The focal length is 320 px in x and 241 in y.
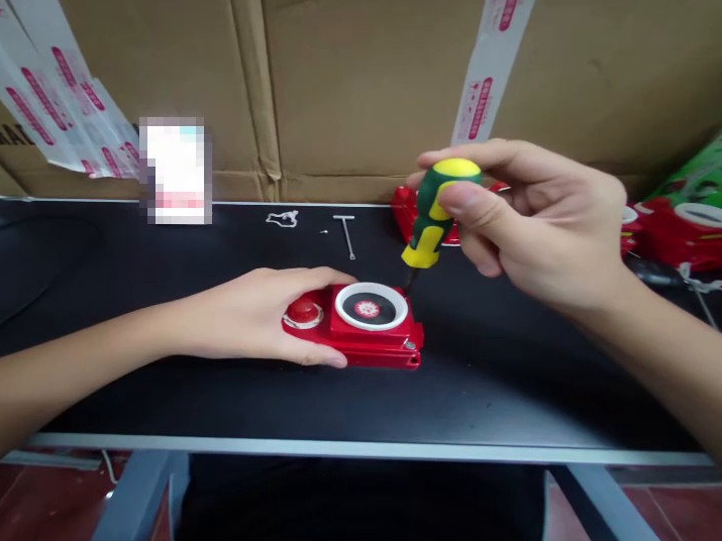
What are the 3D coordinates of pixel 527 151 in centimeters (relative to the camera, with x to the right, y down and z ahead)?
(8.3, -8.0, 17.1)

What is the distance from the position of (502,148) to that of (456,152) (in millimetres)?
22

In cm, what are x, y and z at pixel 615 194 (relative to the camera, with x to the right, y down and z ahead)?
(12.1, -4.9, 17.2)

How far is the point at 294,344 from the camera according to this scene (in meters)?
0.220

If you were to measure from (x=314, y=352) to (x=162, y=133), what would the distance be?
1.264 feet

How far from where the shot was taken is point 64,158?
0.366 metres

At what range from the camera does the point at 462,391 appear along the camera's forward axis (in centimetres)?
27.0

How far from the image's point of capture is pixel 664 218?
42.2 cm

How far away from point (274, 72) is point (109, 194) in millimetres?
341

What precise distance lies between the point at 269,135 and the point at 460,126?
236 mm

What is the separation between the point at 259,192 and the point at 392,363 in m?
0.362

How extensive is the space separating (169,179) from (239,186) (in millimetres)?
100

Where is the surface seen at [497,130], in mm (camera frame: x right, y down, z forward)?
(165, -227, 407)

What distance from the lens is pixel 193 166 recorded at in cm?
37.8

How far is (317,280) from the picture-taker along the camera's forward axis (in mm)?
240

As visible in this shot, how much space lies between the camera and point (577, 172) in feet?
0.559

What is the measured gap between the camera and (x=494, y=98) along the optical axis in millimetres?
376

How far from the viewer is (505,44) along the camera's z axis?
0.329m
